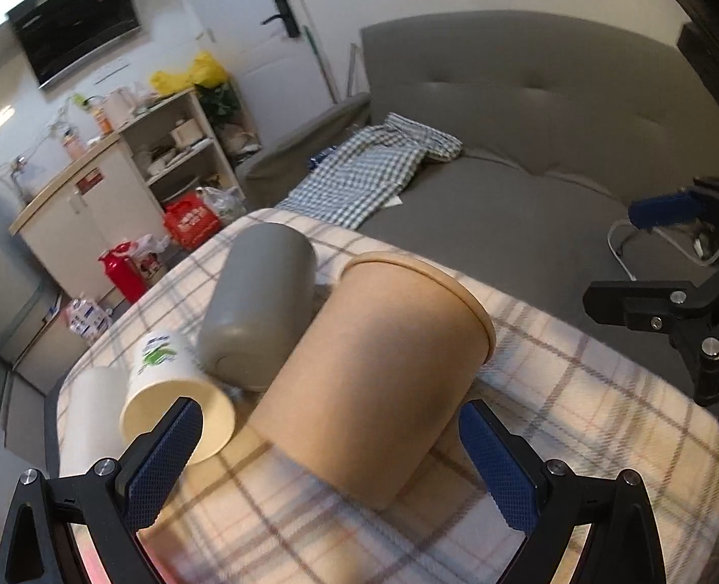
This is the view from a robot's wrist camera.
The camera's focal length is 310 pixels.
The estimated depth of point x=514, y=484 from the camera is sixty-five millimetres.
The estimated depth of point x=347, y=127 from the camera is nine hundred fifty-three millimetres.
The estimated depth of point x=266, y=503 from the camera is one hundred forty-one millimetres.
The estimated depth of point x=472, y=176 from the camera is seven hundred twenty-seven millimetres.
The estimated depth of point x=320, y=528 from the camera is one hundred twenty-six millimetres.
